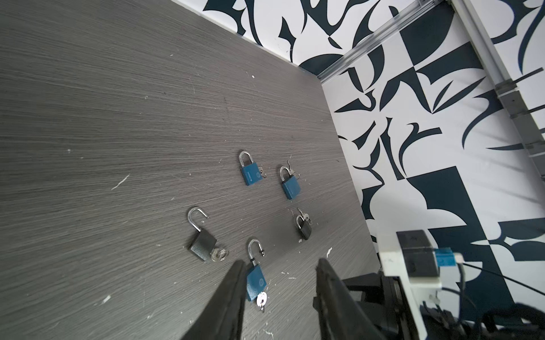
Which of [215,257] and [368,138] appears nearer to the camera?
[215,257]

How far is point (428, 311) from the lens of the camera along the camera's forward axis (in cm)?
20.6

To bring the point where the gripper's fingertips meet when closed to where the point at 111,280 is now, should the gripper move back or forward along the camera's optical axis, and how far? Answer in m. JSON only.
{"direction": "forward", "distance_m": 0.110}

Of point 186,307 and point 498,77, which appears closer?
point 186,307

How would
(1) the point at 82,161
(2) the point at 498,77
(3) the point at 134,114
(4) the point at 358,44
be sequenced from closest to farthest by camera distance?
(1) the point at 82,161, (3) the point at 134,114, (2) the point at 498,77, (4) the point at 358,44

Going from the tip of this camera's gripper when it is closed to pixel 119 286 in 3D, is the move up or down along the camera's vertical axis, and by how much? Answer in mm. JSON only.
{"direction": "down", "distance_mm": 75}

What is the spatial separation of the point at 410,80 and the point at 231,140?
637 mm

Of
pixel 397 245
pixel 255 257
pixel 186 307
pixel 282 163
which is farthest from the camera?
pixel 282 163

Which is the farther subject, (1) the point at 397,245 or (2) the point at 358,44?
(2) the point at 358,44

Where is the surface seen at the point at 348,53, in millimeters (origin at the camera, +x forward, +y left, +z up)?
(753, -271, 403)

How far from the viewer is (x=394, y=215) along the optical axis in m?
0.694

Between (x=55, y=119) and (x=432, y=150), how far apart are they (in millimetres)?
842

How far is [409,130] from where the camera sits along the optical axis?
2.135 ft

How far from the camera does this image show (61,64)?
0.749 feet

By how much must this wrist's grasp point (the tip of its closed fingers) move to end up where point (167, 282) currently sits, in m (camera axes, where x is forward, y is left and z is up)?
(0.143, 0.138, -0.089)

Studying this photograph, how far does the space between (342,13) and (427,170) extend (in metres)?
0.536

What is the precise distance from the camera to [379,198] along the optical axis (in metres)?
0.724

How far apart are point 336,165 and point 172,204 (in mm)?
532

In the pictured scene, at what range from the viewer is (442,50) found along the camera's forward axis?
0.586 meters

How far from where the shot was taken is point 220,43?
439 mm

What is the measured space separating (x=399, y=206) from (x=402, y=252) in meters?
0.596

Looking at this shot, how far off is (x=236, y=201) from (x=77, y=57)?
0.923ft

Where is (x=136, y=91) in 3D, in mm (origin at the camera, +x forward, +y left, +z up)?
(279, 209, 97)

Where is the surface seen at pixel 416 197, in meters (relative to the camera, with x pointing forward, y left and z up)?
(0.648, -0.465, -0.113)

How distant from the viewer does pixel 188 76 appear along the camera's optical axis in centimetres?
35.1

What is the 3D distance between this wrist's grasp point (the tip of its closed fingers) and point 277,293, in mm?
302

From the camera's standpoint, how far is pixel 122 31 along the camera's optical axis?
291 millimetres
